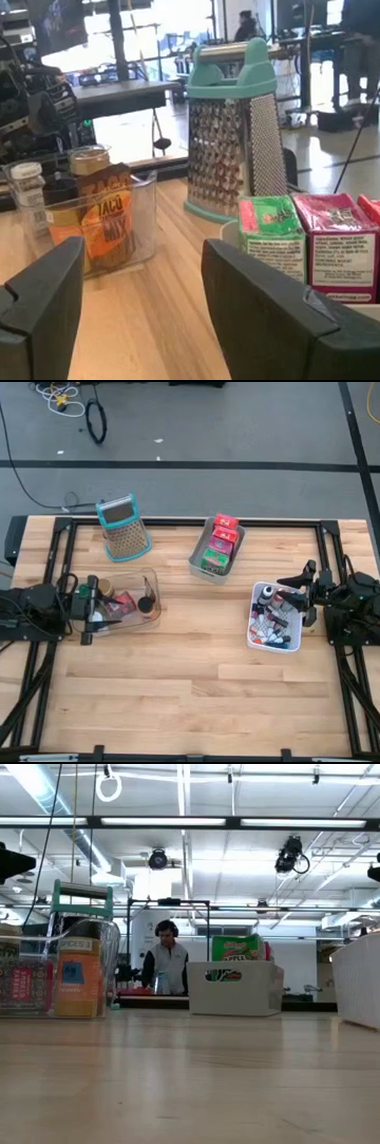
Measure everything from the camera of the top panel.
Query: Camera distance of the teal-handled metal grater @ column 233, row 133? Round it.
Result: around 56 cm
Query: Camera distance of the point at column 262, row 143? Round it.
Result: around 56 cm
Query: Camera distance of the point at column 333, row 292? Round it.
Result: around 29 cm
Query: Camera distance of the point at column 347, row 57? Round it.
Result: around 446 cm
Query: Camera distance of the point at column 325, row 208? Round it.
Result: around 32 cm
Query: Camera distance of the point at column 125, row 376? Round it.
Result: around 33 cm
